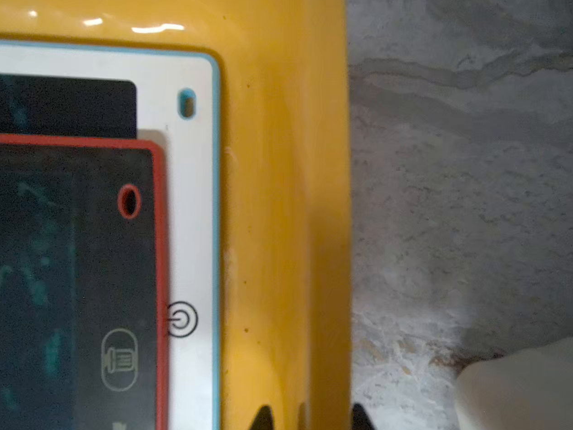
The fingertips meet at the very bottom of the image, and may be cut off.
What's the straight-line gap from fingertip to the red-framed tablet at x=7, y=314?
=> around 11 centimetres
